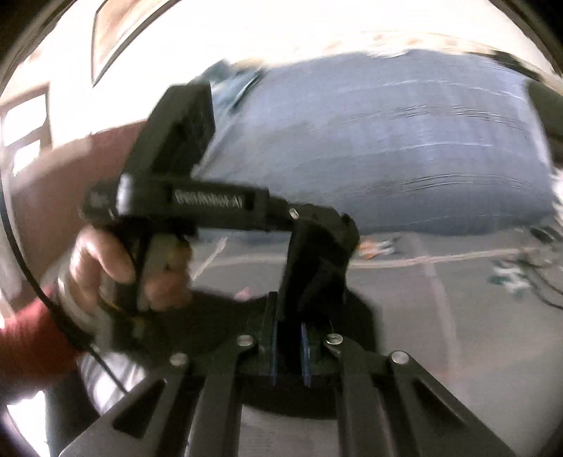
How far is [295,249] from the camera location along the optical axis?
0.091 m

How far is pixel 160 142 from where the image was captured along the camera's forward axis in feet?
0.363

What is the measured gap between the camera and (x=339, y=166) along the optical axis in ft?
1.387

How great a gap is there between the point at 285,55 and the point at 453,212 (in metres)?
0.657

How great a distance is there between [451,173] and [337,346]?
1.471 feet

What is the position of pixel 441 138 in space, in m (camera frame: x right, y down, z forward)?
(0.323, -0.214, 0.327)

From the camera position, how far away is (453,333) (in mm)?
171

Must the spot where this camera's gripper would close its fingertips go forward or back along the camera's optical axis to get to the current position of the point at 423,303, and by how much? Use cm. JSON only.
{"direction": "forward", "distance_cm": 9.5}

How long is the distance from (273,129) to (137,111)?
35.49 inches

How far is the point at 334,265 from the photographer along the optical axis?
9.2cm

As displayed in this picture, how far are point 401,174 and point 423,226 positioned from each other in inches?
4.67

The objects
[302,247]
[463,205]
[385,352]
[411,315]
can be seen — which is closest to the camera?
[302,247]

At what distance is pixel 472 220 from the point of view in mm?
341

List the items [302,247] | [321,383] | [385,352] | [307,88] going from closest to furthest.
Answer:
[321,383] < [302,247] < [385,352] < [307,88]

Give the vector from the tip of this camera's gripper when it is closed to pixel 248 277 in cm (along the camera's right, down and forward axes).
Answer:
(-6.9, 2.7, 24.7)

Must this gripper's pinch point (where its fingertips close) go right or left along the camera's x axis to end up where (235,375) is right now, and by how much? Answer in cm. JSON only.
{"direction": "left", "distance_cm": 1.8}

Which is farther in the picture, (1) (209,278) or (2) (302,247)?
(1) (209,278)

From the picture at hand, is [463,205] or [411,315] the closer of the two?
[411,315]

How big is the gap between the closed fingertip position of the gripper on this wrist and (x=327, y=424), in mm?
132

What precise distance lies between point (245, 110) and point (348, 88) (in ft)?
0.842

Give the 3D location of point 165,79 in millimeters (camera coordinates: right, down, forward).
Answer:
(-593, -790, 711)

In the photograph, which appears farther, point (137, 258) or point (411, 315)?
point (411, 315)

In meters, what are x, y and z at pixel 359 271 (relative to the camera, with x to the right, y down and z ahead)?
(0.112, 0.046, 0.317)

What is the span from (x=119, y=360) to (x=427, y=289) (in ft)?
1.586

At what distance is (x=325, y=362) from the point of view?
0.072 m

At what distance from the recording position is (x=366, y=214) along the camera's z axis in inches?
16.95

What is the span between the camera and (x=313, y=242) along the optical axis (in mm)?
90
